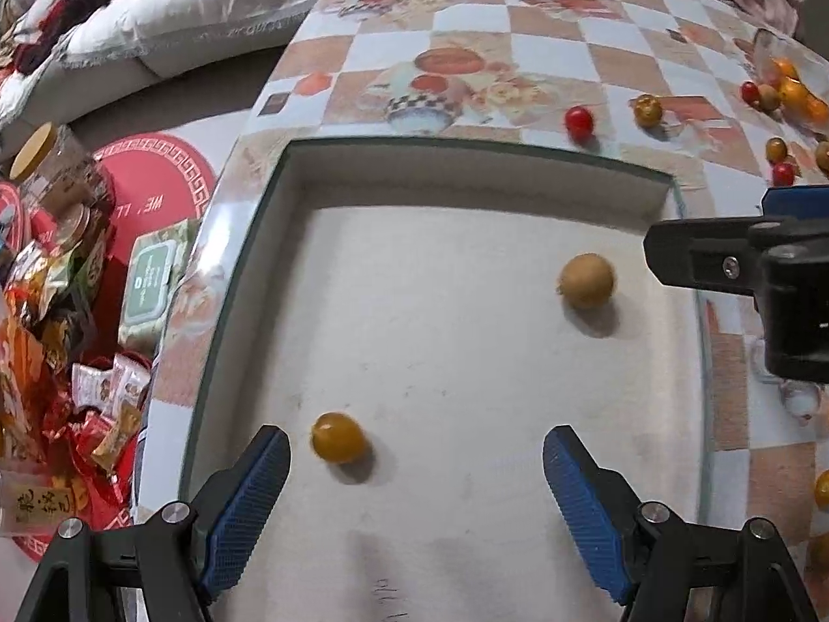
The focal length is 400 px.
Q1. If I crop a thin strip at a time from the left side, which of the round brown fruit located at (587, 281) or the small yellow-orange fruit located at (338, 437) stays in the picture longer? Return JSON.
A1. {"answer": "the round brown fruit"}

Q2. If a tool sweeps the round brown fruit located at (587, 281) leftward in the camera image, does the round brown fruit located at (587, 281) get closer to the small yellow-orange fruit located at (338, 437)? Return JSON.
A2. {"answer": "yes"}

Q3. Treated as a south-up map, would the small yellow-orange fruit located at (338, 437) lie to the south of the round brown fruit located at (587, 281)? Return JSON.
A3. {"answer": "no"}

